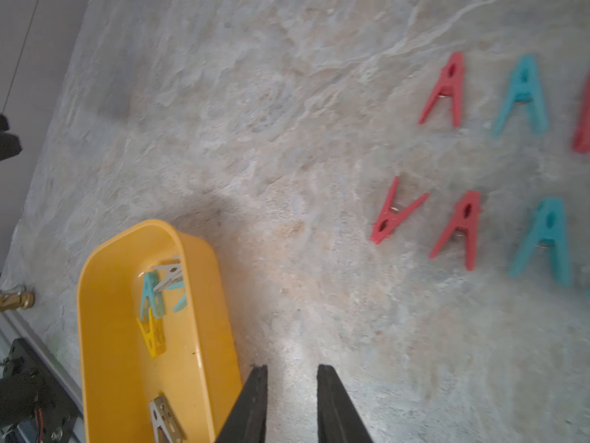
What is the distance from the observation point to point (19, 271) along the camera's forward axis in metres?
0.467

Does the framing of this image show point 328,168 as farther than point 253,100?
No

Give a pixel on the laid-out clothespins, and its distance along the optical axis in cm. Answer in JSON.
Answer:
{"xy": [464, 226], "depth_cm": 18.7}

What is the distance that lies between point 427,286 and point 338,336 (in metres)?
0.087

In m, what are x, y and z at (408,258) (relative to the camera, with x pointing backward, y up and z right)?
(-0.210, -0.030, 0.096)

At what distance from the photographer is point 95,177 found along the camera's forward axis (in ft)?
1.357

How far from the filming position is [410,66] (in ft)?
0.766

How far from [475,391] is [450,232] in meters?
0.110

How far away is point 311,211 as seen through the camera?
0.821ft

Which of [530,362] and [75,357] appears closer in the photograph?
[530,362]

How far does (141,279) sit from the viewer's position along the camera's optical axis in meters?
0.324

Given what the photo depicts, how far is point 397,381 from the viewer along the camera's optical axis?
0.199 m

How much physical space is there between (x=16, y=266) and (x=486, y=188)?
760 mm

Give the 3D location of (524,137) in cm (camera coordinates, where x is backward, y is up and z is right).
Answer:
(-19.2, 5.9, 17.3)

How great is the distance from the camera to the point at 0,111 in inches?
17.90

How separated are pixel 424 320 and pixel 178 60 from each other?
43.6 centimetres

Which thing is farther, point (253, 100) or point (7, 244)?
point (7, 244)

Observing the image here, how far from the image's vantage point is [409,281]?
0.207 m
